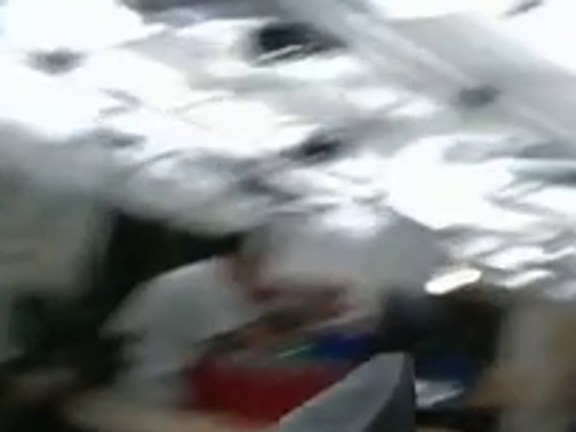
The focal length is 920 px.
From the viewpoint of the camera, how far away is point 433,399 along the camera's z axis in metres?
4.963

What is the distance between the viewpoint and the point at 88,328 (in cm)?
402.2

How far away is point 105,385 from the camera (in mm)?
3925

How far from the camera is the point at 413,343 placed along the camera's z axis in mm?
5017

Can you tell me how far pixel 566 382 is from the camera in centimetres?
534.5

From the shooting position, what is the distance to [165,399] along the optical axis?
3759mm

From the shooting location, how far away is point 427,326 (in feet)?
16.637
